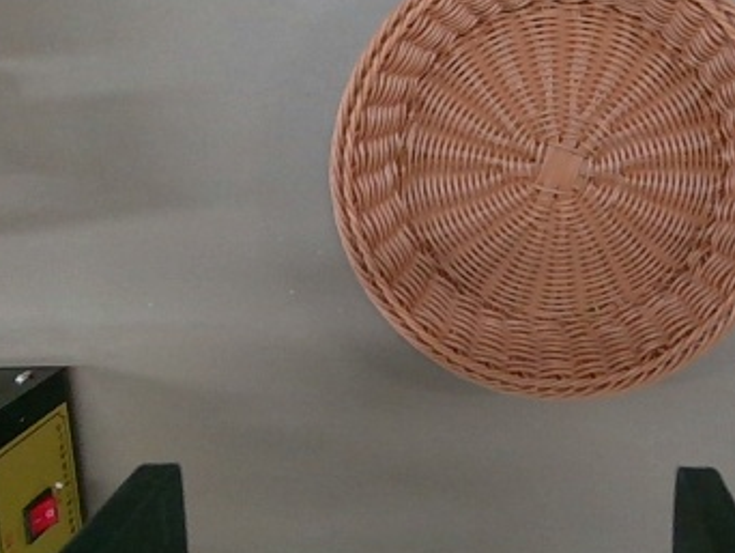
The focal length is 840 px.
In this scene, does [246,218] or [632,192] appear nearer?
[632,192]

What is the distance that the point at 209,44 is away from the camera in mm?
583

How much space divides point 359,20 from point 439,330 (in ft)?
0.71

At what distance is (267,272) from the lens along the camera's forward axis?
615mm

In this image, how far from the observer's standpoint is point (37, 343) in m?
0.66

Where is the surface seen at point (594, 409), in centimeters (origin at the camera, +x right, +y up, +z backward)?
(16.5, -9.7, -59.6)

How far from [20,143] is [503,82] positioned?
0.34 meters

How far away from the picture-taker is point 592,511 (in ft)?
2.02

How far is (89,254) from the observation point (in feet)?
2.08

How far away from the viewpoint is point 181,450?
0.66 m

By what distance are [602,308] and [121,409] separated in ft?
1.19

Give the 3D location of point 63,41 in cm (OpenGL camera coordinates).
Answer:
(-20.7, 16.3, -60.1)

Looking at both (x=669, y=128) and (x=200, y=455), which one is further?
(x=200, y=455)

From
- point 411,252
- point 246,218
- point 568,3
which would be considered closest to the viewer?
point 568,3

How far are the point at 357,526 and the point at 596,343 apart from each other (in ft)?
0.77

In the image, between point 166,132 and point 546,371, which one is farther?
point 166,132

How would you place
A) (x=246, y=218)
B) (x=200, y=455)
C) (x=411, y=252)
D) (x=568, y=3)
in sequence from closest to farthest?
(x=568, y=3) → (x=411, y=252) → (x=246, y=218) → (x=200, y=455)

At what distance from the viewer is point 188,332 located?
63.6cm

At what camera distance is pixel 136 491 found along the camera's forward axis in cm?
14.4

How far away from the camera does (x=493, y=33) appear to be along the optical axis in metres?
0.53

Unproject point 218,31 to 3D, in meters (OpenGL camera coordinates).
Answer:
(-0.101, 0.168, -0.580)

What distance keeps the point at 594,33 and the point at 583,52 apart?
0.01 meters

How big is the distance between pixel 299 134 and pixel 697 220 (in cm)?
27.9
